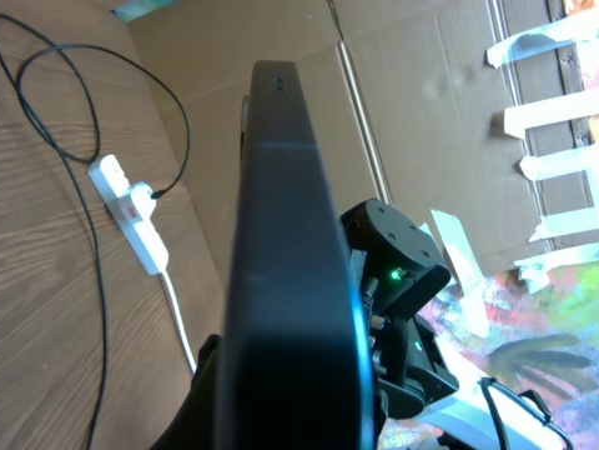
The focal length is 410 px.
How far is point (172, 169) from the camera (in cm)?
94.0
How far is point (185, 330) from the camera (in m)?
0.74
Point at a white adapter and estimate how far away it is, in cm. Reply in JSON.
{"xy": [130, 201], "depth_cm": 60.4}
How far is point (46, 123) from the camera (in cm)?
53.7
